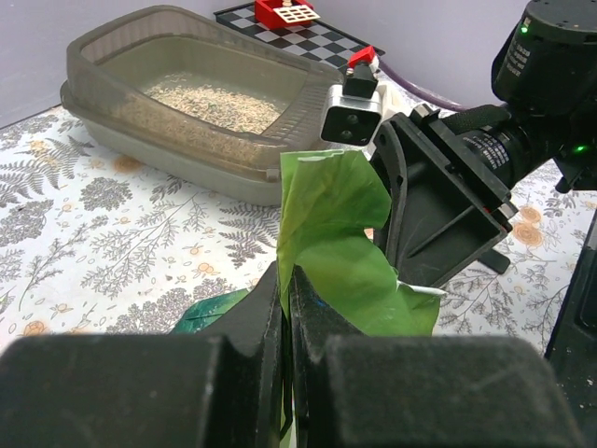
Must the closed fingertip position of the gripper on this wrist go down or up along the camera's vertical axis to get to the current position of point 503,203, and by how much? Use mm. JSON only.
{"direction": "up", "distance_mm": 32}

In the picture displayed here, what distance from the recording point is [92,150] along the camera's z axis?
497mm

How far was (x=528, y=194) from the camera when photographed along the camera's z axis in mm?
521

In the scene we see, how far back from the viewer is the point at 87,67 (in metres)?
0.41

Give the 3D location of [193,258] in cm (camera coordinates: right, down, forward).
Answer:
(-10.7, 3.4, 40.2)

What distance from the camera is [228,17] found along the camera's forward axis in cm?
72.4

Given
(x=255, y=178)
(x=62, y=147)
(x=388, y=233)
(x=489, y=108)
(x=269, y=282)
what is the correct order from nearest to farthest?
(x=269, y=282) < (x=388, y=233) < (x=489, y=108) < (x=255, y=178) < (x=62, y=147)

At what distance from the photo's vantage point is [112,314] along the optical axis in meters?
0.35

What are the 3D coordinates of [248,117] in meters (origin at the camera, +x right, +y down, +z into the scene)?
(-0.063, -0.163, 0.541)

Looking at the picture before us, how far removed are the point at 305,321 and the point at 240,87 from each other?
1.936ft

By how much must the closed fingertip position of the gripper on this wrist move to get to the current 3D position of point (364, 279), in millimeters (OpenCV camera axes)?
(38, 8, 34)

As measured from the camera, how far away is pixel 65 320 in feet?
1.13

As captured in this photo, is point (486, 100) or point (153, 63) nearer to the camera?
point (153, 63)

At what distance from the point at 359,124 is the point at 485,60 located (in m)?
0.51

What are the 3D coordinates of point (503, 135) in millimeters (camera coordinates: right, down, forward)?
(143, -62, 244)

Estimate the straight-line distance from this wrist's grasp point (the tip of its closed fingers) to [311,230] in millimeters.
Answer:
20

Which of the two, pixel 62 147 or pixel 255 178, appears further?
pixel 62 147

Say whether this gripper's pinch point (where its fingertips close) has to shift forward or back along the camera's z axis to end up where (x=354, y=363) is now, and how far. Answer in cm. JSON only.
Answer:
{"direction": "back", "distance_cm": 11.3}

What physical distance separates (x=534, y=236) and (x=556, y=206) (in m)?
0.08

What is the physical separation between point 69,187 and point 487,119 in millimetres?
459

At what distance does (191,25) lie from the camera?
0.57 m

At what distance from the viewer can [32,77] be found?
0.54 m

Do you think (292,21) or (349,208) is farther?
(292,21)

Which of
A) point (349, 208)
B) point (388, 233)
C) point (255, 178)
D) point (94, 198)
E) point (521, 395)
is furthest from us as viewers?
point (94, 198)

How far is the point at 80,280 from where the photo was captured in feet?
1.22

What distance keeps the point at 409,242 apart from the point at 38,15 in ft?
1.95
